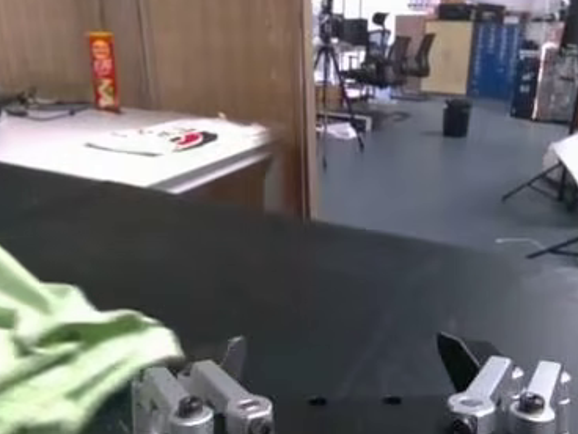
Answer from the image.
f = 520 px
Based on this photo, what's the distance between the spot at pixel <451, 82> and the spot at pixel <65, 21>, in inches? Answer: I'd say 234.4 in.
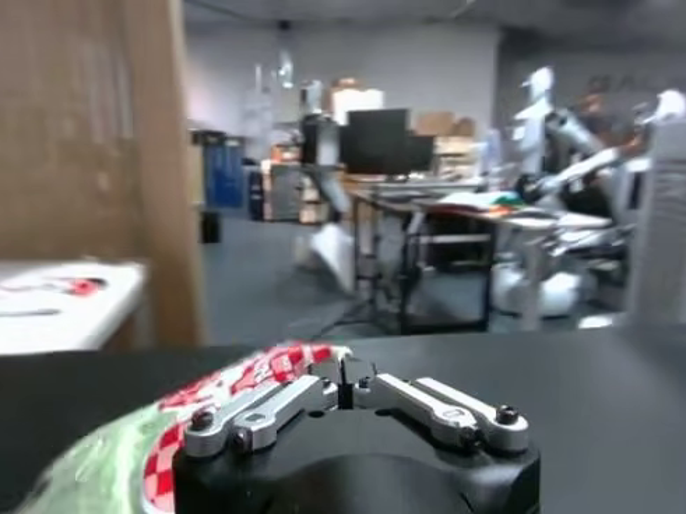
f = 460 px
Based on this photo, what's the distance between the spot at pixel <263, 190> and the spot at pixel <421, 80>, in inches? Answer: I'd say 113.0 in.
